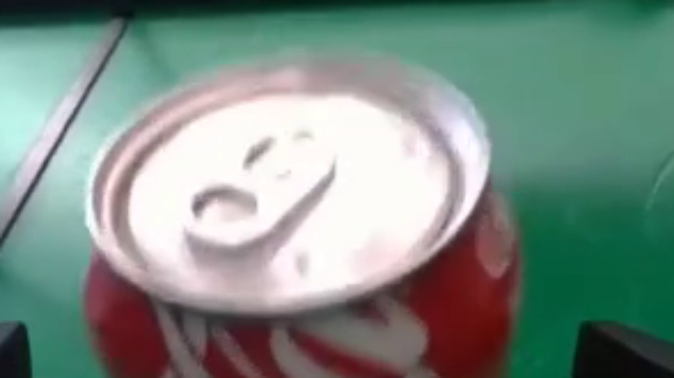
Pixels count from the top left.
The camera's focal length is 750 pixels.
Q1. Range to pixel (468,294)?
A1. Depth: 0.093 meters.

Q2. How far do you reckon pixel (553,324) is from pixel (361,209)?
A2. Approximately 0.153 meters.

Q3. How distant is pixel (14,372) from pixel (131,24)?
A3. Around 0.350 meters.

